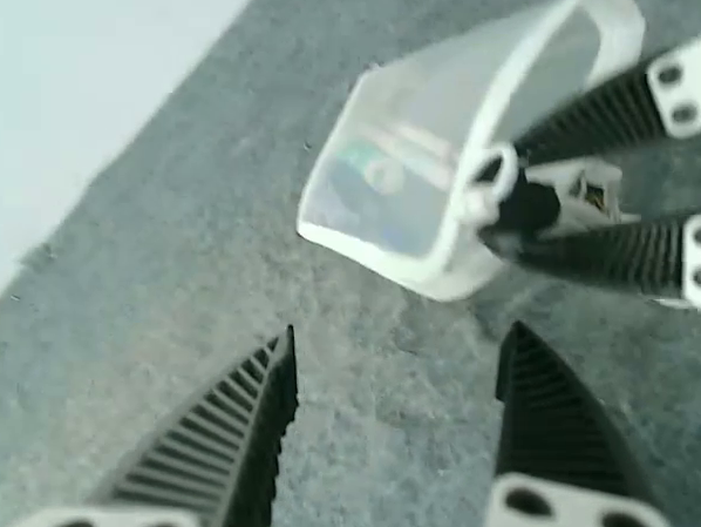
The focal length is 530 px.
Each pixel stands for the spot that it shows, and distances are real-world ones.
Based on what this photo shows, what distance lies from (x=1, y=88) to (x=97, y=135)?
0.083 metres

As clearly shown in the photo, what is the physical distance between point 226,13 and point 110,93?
12.3cm

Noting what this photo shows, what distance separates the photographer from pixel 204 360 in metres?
0.377

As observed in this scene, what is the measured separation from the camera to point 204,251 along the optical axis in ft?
1.360

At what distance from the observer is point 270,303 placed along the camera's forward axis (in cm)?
36.3

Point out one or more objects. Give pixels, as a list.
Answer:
- pouch (435,181)

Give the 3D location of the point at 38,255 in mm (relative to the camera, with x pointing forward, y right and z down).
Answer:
(511, -303, -8)

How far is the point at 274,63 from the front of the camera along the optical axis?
44.5 cm

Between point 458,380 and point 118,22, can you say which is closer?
point 458,380

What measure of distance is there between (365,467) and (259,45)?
354 mm

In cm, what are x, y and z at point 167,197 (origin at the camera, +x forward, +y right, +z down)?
(45.6, -15.9, -5.7)

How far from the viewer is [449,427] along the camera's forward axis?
11.29 inches

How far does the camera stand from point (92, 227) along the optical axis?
490 millimetres

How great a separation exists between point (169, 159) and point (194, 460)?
426mm

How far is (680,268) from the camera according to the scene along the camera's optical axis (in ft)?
0.461

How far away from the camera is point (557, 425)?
0.095m

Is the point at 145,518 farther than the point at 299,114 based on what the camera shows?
No

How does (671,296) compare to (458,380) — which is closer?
(671,296)
